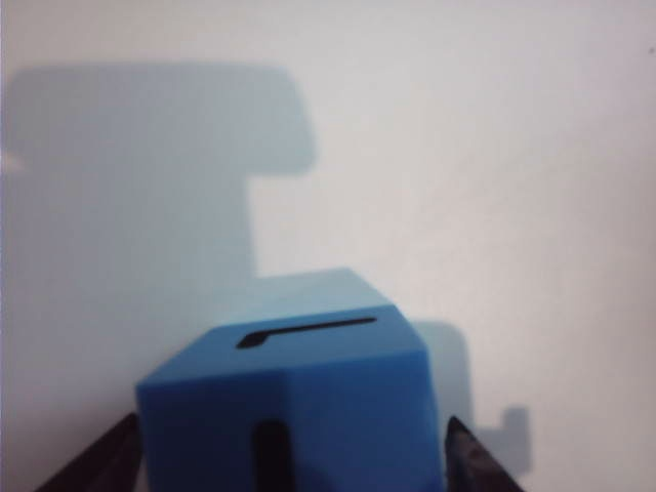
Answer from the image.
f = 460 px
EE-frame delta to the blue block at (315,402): Right by 0.2 inches, then up by 0.7 inches, then back by 0.3 inches
